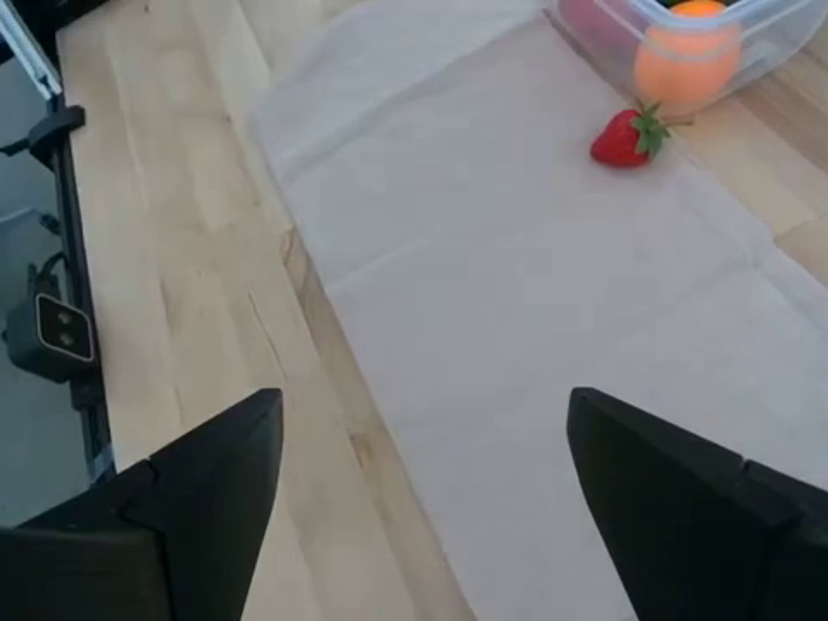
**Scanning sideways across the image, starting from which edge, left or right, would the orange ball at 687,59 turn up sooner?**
right

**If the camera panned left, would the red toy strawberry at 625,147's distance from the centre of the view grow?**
yes

